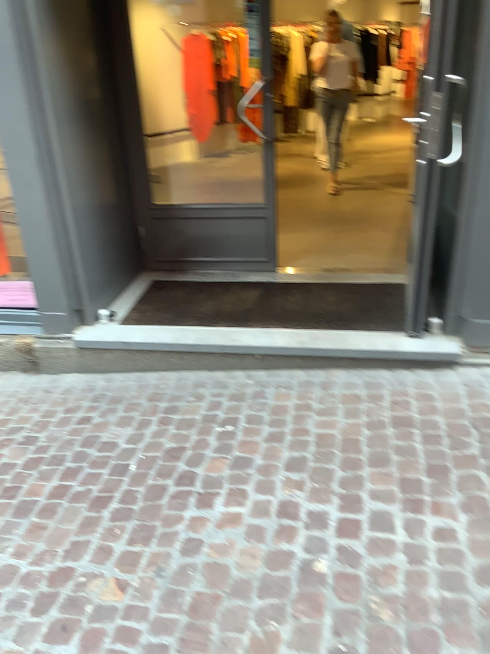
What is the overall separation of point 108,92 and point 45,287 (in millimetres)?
1337

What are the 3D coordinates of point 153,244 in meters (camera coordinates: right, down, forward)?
(-0.64, -0.58, 3.94)

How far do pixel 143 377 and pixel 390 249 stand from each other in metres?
2.09

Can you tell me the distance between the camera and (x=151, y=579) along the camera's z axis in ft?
6.17

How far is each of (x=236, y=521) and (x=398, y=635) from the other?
2.21 ft

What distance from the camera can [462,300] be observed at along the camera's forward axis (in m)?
2.75

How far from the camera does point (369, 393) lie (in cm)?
270

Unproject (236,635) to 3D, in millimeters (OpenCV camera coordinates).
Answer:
(-26, 906, 1662)

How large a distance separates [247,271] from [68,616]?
2484 millimetres

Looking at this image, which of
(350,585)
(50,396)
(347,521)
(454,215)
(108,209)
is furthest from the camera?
(108,209)

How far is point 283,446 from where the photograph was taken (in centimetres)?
242

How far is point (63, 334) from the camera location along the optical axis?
10.5 ft

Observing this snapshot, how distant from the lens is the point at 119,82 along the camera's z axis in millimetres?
3548

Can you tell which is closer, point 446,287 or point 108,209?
point 446,287

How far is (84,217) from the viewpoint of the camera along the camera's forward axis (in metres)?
3.27

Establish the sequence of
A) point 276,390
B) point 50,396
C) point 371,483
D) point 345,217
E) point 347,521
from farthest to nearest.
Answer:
1. point 345,217
2. point 50,396
3. point 276,390
4. point 371,483
5. point 347,521

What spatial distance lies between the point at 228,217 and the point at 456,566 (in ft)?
8.52

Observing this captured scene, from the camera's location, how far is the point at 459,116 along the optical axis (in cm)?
252

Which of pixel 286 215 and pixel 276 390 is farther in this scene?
pixel 286 215

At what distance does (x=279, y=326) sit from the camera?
9.95 feet

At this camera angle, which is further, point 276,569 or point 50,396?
point 50,396

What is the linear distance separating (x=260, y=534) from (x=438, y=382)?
1.22 metres

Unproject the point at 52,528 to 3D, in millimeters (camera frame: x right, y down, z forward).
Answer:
(-732, 769, 2147)
